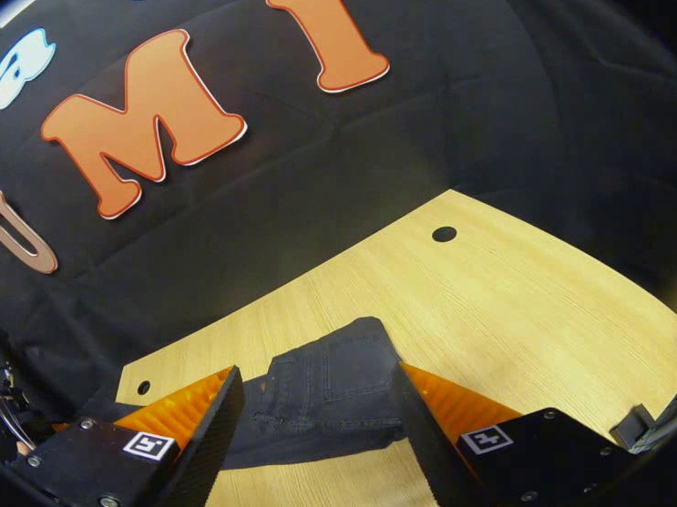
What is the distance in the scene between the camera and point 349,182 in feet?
2.025

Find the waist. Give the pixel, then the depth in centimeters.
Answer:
(330, 379), 42.1 centimeters

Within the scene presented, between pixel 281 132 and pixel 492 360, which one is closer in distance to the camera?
pixel 492 360

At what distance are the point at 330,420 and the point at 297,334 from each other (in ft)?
0.754

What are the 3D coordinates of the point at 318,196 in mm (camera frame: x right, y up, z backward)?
(-41, 137, -606)

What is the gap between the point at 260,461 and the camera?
323mm

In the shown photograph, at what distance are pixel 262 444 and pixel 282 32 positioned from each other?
0.781m

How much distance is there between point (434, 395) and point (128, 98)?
581 millimetres

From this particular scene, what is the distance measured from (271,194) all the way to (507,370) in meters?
0.539

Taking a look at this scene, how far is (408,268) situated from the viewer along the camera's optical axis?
59.0cm

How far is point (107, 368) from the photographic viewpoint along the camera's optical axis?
0.640m

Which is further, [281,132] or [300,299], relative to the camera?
[300,299]

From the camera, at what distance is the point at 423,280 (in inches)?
21.46

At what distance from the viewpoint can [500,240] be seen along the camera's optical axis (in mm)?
547

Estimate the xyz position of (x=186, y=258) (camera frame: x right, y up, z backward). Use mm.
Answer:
(-326, -12, -569)

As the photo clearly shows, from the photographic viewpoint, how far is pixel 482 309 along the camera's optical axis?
0.433 metres

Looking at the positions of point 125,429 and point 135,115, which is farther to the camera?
point 135,115

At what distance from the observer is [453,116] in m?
0.614
